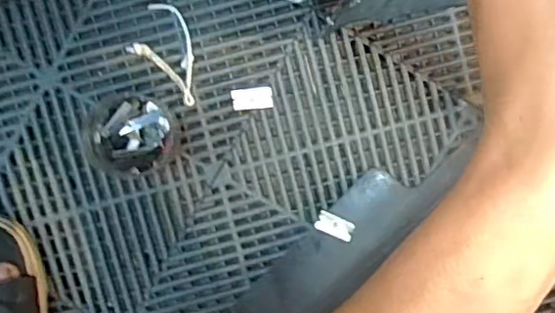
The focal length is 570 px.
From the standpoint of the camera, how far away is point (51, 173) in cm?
59.3

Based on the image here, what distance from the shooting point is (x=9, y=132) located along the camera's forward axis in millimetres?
588

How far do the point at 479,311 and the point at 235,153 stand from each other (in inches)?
17.09

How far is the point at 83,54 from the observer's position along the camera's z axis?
591 mm

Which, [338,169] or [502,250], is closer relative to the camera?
[502,250]

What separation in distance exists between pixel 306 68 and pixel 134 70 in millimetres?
179

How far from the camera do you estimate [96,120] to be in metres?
0.57

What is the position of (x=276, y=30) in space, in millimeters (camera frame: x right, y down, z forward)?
(-2, -132, 597)

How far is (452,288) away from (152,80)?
1.523 feet

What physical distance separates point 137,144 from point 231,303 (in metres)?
0.20

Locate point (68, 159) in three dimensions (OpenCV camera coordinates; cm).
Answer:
(-21.8, 0.4, 59.3)

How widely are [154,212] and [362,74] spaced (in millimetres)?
263

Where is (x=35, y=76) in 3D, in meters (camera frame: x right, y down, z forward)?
(-0.250, -0.082, 0.587)

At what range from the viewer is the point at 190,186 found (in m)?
0.60

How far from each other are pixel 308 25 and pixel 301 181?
0.536 ft

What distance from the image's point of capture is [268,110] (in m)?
0.59

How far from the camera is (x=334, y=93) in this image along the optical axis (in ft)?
1.97

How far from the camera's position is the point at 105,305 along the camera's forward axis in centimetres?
60.5

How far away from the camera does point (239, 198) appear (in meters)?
0.60

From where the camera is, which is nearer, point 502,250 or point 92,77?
point 502,250
